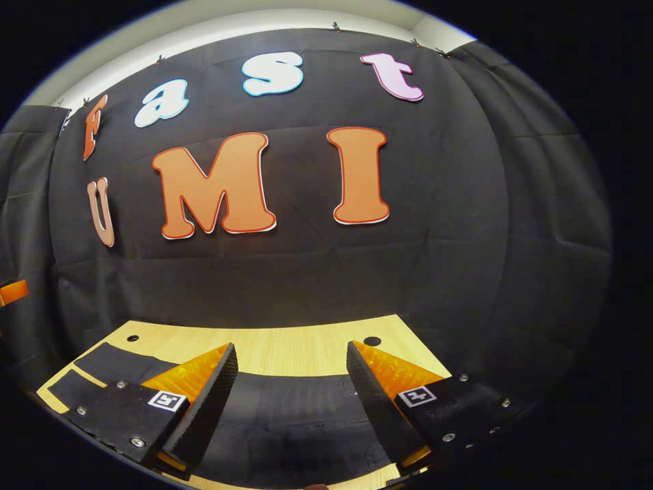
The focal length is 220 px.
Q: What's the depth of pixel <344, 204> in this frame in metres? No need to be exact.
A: Around 0.57 metres.
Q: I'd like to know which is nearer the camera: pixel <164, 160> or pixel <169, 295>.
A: Pixel <164, 160>.
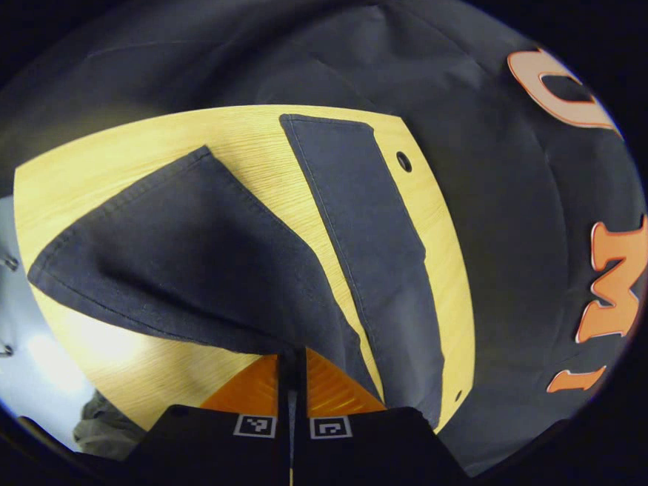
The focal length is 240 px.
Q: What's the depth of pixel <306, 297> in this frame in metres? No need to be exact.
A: Around 0.25 metres.
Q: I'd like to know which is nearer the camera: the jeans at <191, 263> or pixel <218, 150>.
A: The jeans at <191, 263>.
